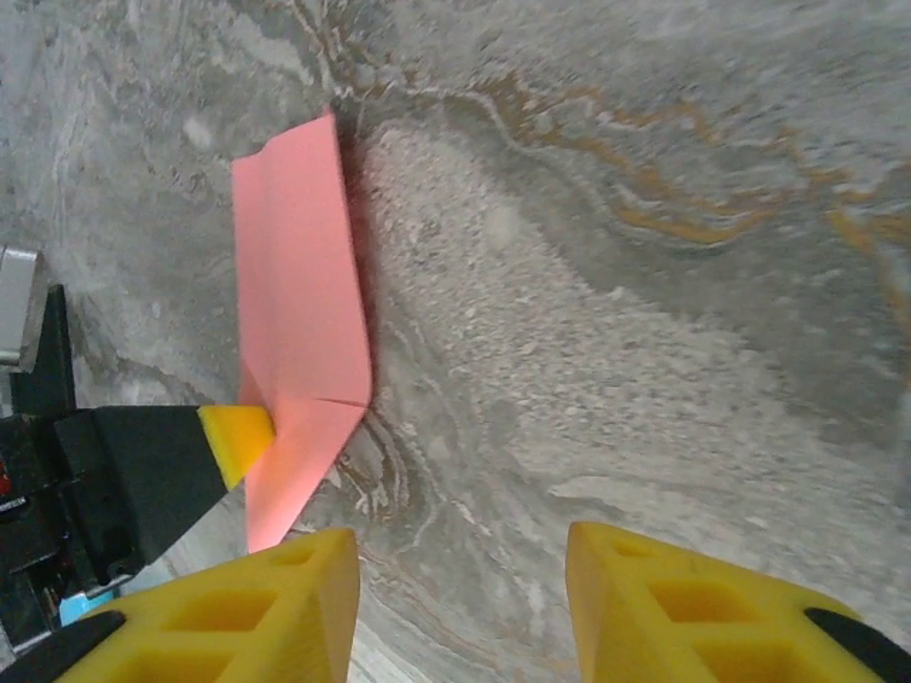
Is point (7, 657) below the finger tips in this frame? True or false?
True.
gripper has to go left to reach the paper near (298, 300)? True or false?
True
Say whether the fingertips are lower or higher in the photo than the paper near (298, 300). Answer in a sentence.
In the photo, the fingertips appear lower than the paper near (298, 300).
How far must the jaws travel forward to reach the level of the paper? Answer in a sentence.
Along where the gripper points, the separation between its tips and the paper is 5.5 inches.
